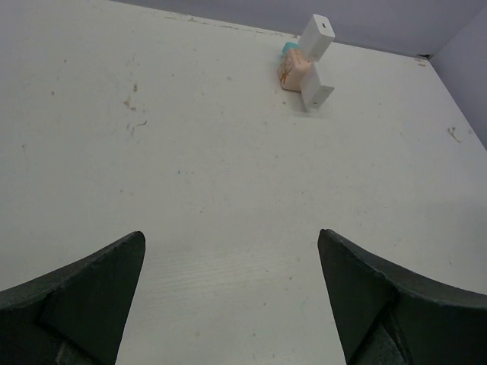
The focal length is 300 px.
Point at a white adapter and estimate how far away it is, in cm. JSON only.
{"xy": [318, 34], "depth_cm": 49.2}
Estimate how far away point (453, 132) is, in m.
0.698
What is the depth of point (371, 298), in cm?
8.9
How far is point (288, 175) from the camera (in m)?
0.464
